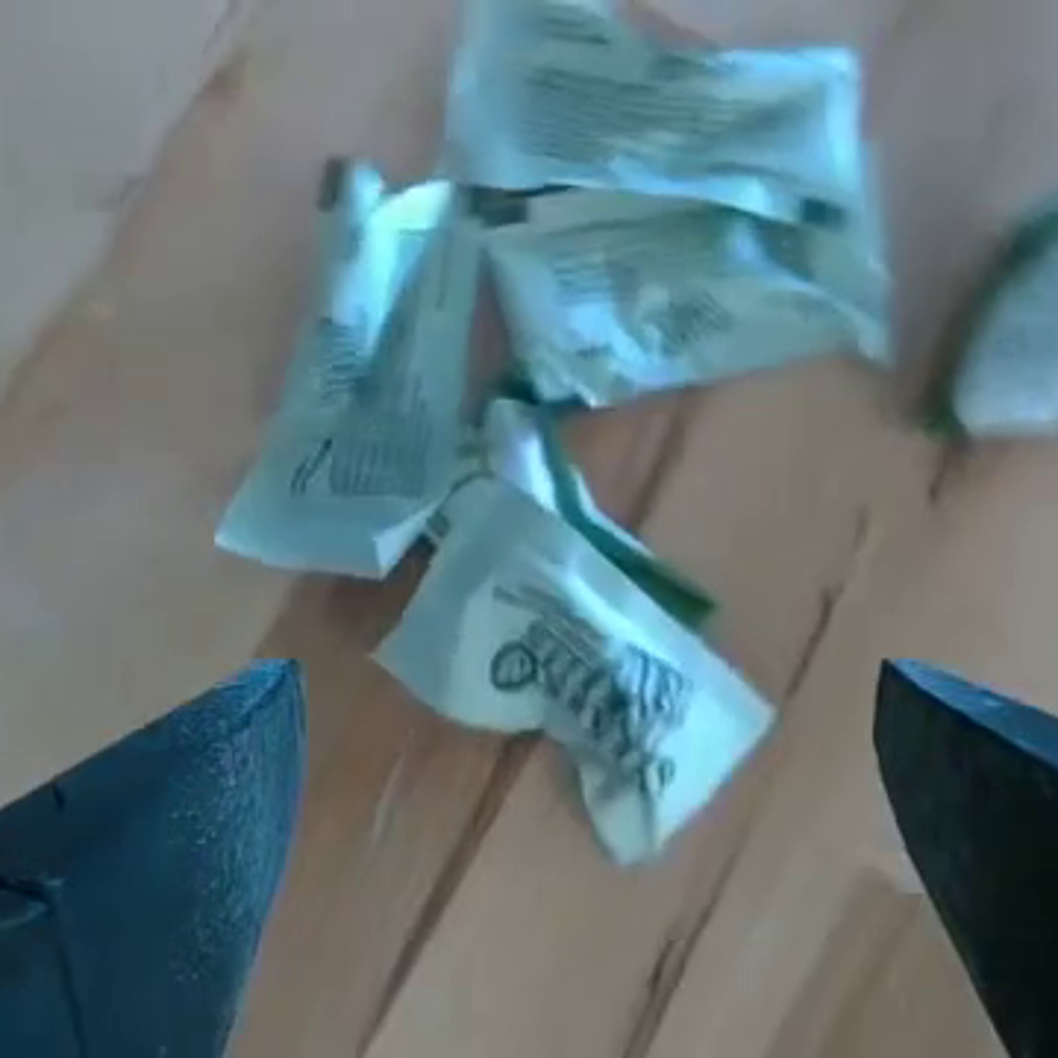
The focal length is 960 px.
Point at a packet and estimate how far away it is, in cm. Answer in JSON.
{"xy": [351, 480], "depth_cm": 13.9}
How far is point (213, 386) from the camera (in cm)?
14.4
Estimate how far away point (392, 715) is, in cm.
14.5
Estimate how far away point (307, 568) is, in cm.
13.7
